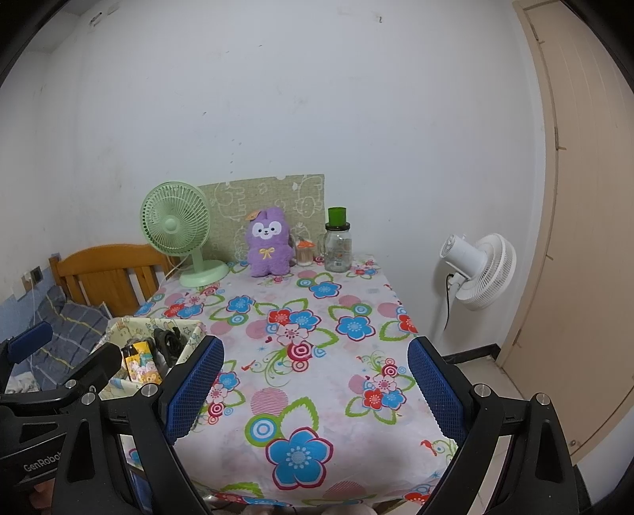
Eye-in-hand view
**Question:** Please tell me the depth of the white pedestal fan located at [481, 269] as seen from the camera. Use centimeters. Return JSON.
**Answer:** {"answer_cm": 68.3}

**Question:** Camera distance of the surface at [170, 103]? Use centimeters. Return JSON.
**Answer:** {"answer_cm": 59.1}

**Question:** Can you measure the surface at [357, 390] to the white pedestal fan located at [481, 269]? Use centimeters. Return JSON.
**Answer:** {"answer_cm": 62.9}

**Question:** Of the surface at [357, 390] and the surface at [373, 415], which is a longer way from the camera? Return JSON.
**Answer:** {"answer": "surface at [357, 390]"}

**Question:** How far back is the surface at [426, 324] relative to the surface at [207, 319], as seen by the camera? Use centimeters. Return JSON.
**Answer:** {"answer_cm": 49.3}

**Question:** the surface at [317, 267] further from lens than the surface at [422, 272]
Return JSON.
**Answer:** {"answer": false}

